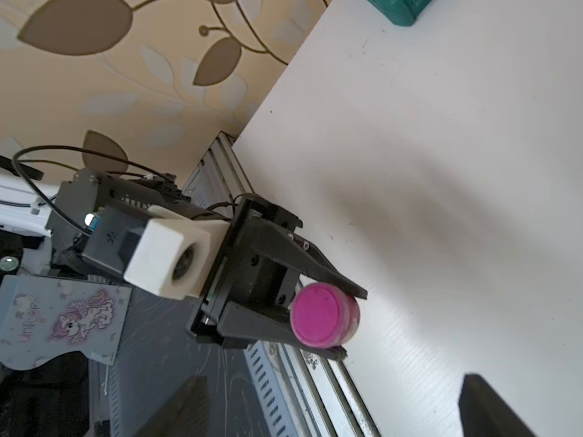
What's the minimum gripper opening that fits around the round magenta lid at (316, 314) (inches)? 1.3 in.
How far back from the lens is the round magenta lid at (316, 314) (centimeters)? 18.7 cm.
